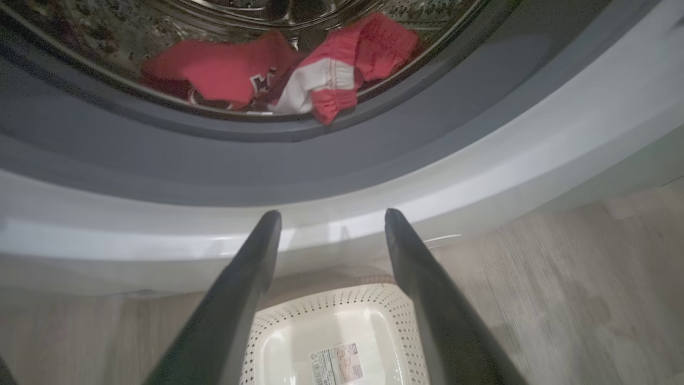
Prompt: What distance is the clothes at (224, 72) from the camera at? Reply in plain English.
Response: The clothes at (224, 72) sits about 20.1 centimeters away.

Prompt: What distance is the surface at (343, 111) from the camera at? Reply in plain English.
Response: The surface at (343, 111) sits about 24.2 centimeters away.

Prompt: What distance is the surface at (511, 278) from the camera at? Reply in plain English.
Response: The surface at (511, 278) sits about 54.3 centimeters away.

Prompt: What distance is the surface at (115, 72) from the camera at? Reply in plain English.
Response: The surface at (115, 72) sits about 19.0 centimeters away.

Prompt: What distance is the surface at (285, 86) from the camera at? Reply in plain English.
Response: The surface at (285, 86) sits about 21.8 centimeters away.

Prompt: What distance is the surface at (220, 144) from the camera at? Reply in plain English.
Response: The surface at (220, 144) sits about 21.8 centimeters away.

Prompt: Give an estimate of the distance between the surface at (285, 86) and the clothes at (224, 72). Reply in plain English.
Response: I'd say 4.8 centimeters.

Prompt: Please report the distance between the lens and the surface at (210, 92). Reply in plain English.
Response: Approximately 20.3 centimeters.

